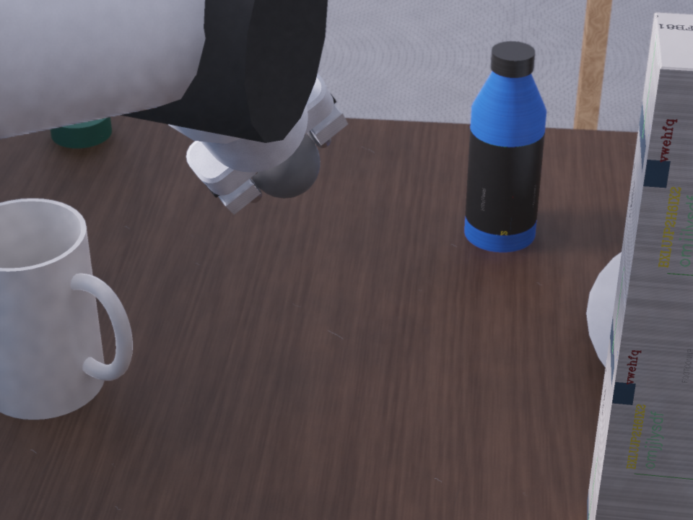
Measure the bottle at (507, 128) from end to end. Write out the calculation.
True span ≈ 15.5 cm
Edge pixels: (499, 251), (513, 41)
Span in the image = √((513 - 499)² + (251 - 41)²) = 210 px
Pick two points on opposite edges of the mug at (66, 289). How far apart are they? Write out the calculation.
True span ≈ 13.0 cm
Edge pixels: (66, 205), (66, 413)
Span in the image = 413 - 205 = 208 px
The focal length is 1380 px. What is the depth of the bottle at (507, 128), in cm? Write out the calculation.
Distance from the camera = focal length × true span / span in the image = 1380 × 15.5 / 210 = 101.9 cm
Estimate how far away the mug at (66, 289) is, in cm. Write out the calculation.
Distance from the camera = focal length × true span / span in the image = 1380 × 13.0 / 208 = 86.2 cm
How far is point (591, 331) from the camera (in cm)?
89.7
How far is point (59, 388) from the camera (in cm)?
85.3
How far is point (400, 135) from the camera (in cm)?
115.0
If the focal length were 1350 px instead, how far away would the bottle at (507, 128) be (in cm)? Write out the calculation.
Distance from the camera = focal length × true span / span in the image = 1350 × 15.5 / 210 = 99.6 cm
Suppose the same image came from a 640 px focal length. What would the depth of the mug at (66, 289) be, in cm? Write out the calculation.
Distance from the camera = focal length × true span / span in the image = 640 × 13.0 / 208 = 40.0 cm
